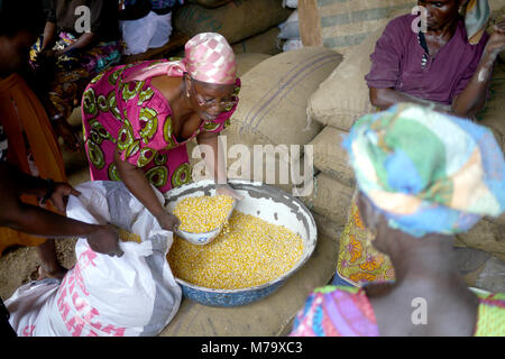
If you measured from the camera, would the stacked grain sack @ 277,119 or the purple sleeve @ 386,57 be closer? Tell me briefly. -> The purple sleeve is in front.
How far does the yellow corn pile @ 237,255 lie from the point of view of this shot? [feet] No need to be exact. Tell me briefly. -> The depth is 8 feet.
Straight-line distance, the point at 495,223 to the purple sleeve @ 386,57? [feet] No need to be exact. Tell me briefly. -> approx 3 feet
